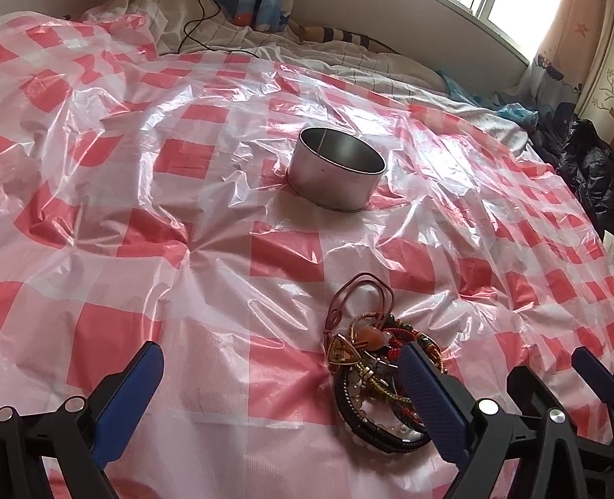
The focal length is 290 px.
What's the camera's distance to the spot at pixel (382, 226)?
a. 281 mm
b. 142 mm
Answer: a. 281 mm
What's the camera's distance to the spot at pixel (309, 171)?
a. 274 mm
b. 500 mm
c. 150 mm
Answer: a. 274 mm
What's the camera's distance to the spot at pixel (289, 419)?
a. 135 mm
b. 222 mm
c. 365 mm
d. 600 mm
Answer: a. 135 mm
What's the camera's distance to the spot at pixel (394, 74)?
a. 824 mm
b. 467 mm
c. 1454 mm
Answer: a. 824 mm
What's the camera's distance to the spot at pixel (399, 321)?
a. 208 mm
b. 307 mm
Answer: a. 208 mm
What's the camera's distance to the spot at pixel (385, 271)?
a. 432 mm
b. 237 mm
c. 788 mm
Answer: b. 237 mm
